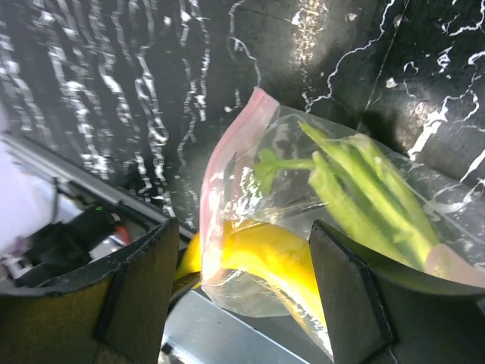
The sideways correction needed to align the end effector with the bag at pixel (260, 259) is one centimetre right.
